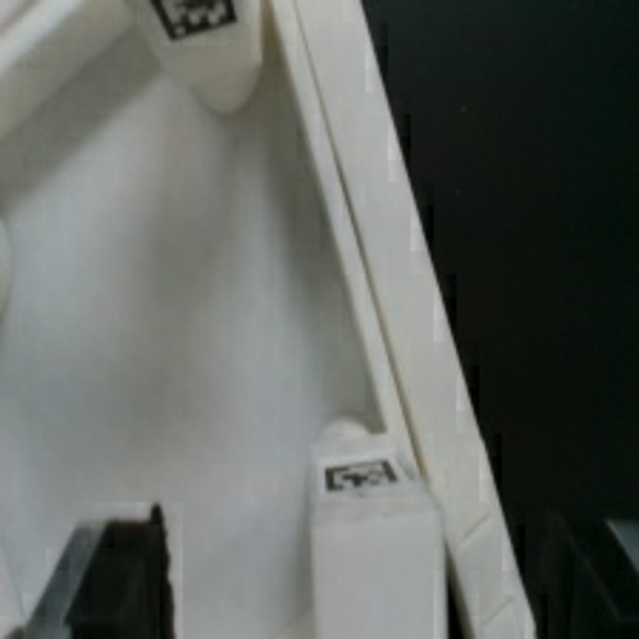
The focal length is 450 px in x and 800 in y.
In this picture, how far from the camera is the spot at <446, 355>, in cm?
About 17 centimeters.

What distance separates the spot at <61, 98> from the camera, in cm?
Approximately 18 centimeters.

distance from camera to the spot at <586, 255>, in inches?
The camera is 8 inches from the spot at <586, 255>.

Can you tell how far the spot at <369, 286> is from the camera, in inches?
It's about 7 inches away.

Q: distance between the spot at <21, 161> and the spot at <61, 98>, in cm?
Straight line: 2 centimeters.

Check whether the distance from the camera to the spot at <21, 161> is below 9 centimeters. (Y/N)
N.

